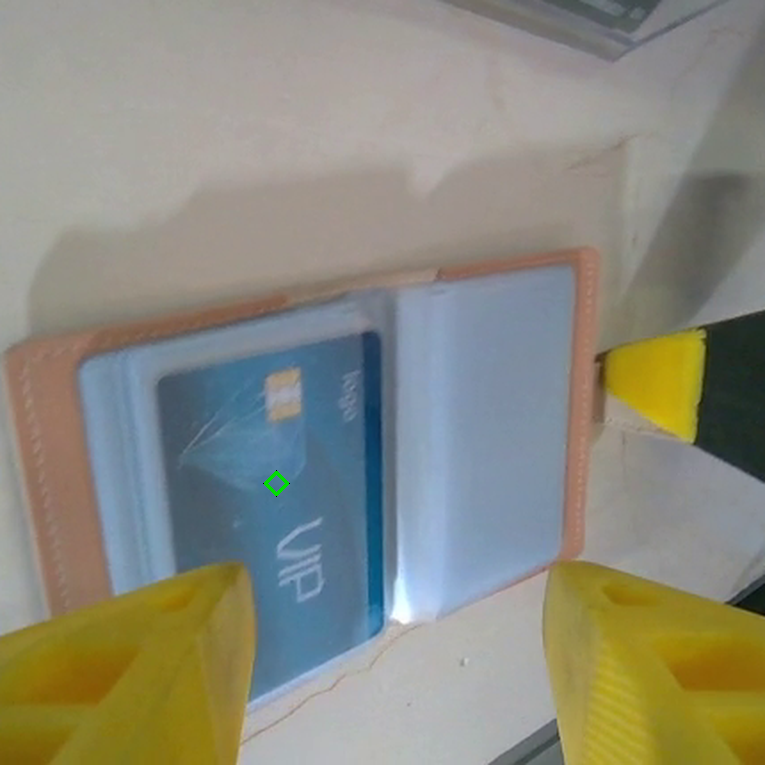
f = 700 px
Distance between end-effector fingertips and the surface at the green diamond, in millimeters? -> 65 mm
